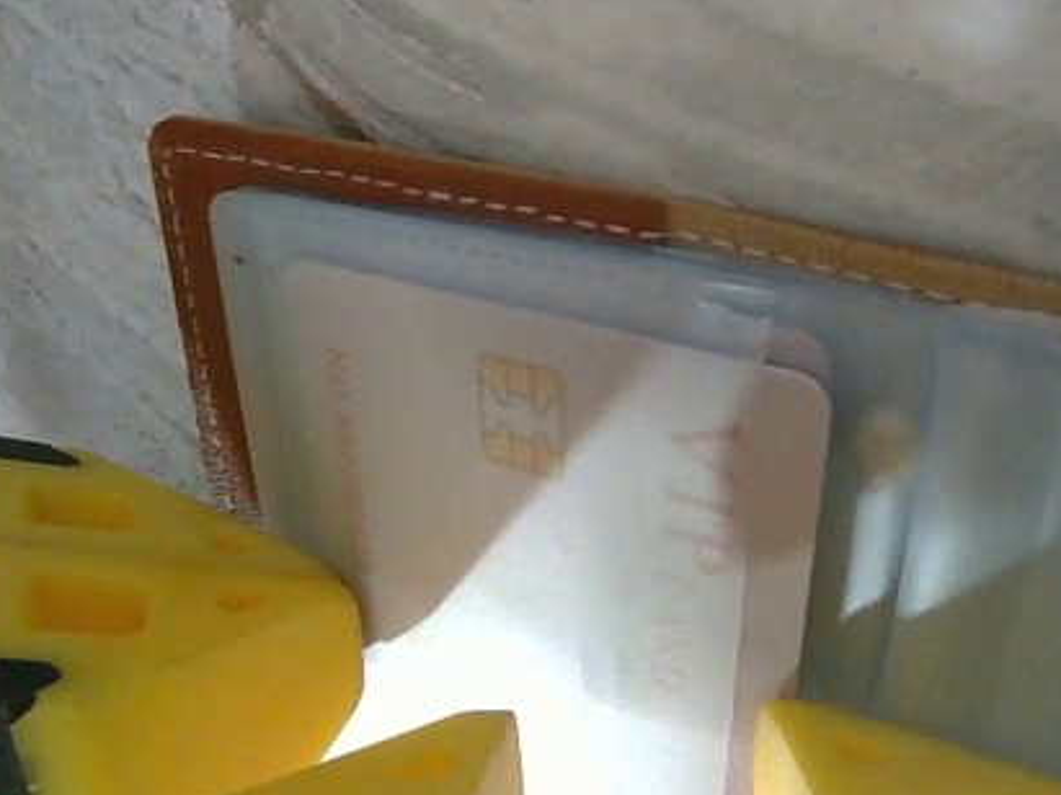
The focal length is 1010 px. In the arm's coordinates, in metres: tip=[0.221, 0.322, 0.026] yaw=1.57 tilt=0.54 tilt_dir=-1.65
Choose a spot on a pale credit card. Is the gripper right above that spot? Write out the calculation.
Pale credit card: pixel (564, 509)
Spot straight below the gripper: (671, 718)
Error right in the picture: about -0.011 m
Error up in the picture: about 0.021 m
Picture right, in the arm's axes = (cos(yaw), sin(yaw)) = (cos(1.57), sin(1.57)) = (0.001, 1.000)
Picture up, in the arm's axes = (-sin(yaw), cos(yaw)) = (-1.000, 0.001)
Move = error right * picture right + error up * picture up = -0.011 * (0.001, 1.000) + 0.021 * (-1.000, 0.001) = (-0.021, -0.011) m
Goal = tip + move = (0.221, 0.322) + (-0.021, -0.011) = (0.200, 0.311) m
Length of the move = sqrt((-0.021)^2 + (-0.011)^2) = 0.024 m
Lined up (within 0.02 m)? 0.024 >= 0.02, so no
